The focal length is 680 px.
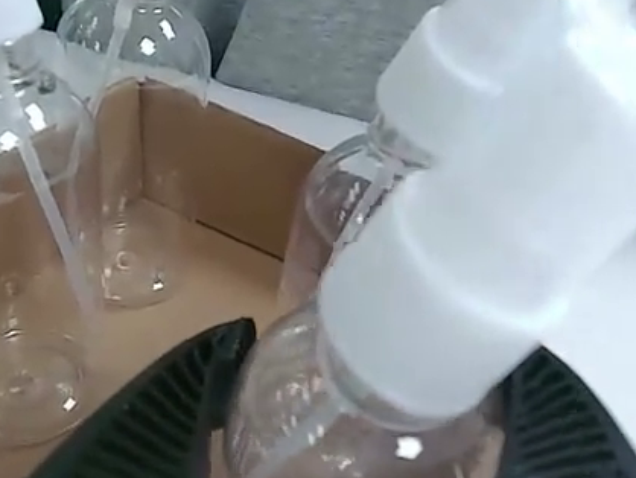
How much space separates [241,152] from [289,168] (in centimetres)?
1.9

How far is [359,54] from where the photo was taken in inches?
12.29

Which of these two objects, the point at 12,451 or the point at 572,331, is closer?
the point at 12,451

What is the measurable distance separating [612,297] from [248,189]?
0.163m

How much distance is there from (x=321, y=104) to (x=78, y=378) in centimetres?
20.1

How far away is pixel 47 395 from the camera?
0.598 feet

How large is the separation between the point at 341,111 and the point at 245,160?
119 mm

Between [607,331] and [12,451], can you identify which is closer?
[12,451]

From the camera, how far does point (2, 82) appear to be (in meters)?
0.132

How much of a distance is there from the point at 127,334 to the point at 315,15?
0.163 metres

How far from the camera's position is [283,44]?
0.321m

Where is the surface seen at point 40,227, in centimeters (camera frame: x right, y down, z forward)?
(-6.0, -0.2, 15.0)

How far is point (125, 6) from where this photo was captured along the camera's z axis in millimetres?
175

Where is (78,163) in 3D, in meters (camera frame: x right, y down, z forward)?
(-0.052, -0.016, 0.151)

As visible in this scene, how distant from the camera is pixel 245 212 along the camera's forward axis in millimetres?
259

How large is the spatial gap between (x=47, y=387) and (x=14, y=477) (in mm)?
24

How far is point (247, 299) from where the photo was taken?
247mm

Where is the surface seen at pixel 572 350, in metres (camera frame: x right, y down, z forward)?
(0.097, 0.043, 0.261)

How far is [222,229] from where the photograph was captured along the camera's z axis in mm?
268

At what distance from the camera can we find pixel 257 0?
1.009 feet
